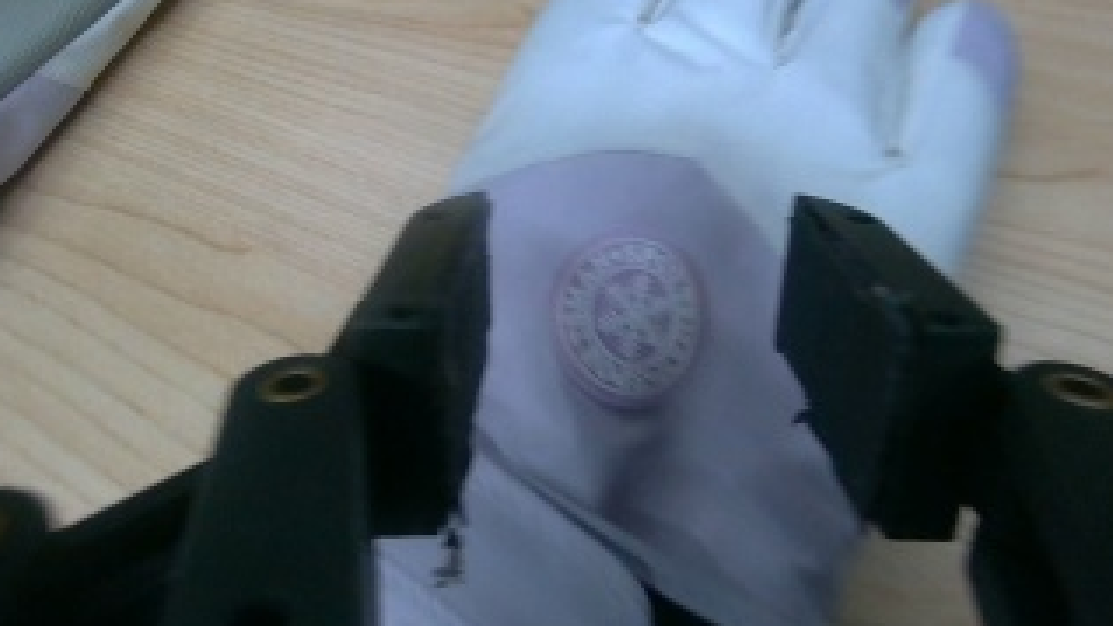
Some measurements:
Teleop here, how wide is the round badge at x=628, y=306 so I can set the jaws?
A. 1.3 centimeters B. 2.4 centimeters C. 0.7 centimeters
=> B
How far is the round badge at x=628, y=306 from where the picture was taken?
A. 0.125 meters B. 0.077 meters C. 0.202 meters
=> A
